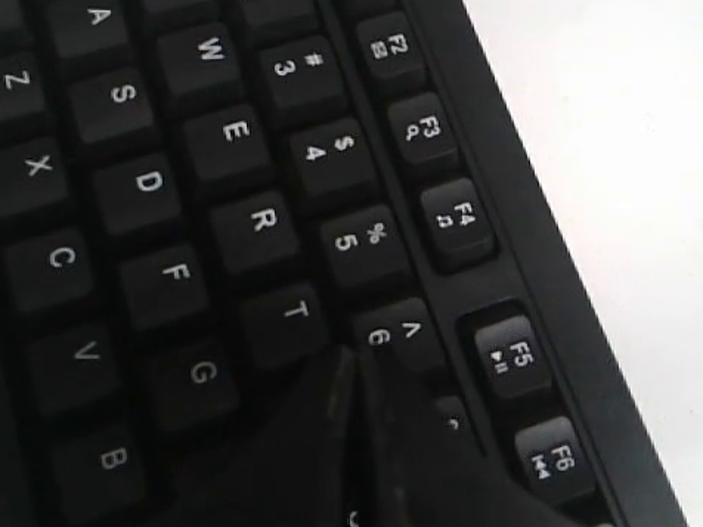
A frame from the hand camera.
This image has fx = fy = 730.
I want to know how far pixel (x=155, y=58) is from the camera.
0.148 m
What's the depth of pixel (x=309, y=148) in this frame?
0.144 m
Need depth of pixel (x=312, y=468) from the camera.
0.078 m
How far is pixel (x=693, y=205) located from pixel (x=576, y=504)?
0.079 m
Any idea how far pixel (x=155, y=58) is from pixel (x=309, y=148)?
0.037 m
